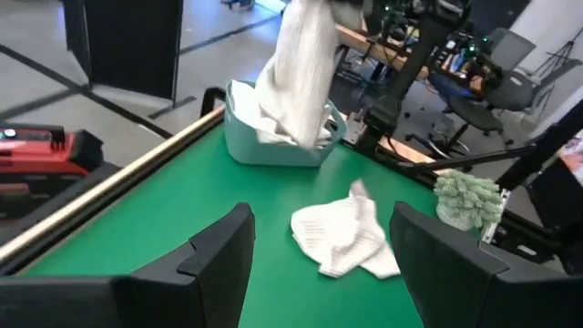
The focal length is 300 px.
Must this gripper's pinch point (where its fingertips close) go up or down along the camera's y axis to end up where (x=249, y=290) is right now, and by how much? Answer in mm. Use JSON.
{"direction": "down", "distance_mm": 175}

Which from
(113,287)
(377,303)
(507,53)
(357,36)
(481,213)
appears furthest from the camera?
(507,53)

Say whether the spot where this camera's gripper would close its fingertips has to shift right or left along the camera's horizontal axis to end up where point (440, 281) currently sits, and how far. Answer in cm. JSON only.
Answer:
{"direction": "right", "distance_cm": 2.7}

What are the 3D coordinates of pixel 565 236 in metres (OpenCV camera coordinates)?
(0.764, 0.195, 0.823)

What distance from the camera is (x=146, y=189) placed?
21.03 inches

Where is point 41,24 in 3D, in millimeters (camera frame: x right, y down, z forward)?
(-2020, -1142, 2333)

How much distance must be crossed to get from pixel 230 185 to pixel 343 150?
1.233 ft

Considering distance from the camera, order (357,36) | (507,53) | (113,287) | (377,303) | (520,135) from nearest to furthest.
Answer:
1. (113,287)
2. (377,303)
3. (357,36)
4. (507,53)
5. (520,135)

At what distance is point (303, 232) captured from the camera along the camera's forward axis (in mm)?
564

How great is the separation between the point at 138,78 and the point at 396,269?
1977 mm

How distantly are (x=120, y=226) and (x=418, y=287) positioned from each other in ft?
1.635

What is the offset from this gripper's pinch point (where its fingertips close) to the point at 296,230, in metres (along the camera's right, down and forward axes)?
(-0.006, 0.103, 0.453)

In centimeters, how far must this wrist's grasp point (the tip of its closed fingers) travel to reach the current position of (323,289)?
44.4

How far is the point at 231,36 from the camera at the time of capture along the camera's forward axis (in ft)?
11.065

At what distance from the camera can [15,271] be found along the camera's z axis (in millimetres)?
376

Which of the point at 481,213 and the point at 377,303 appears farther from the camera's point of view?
the point at 481,213

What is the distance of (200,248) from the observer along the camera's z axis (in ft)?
0.229

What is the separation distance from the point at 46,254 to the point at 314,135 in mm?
484

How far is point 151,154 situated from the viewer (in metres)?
0.587

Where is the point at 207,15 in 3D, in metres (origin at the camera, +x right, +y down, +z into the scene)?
(-1.068, -1.853, 3.592)

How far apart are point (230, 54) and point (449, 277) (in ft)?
10.664

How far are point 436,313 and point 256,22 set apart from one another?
14.736 feet

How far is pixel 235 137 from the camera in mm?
639

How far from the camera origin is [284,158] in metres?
0.684

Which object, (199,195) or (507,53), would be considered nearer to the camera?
(199,195)

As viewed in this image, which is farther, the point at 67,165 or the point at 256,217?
the point at 67,165

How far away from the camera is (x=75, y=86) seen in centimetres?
191.5
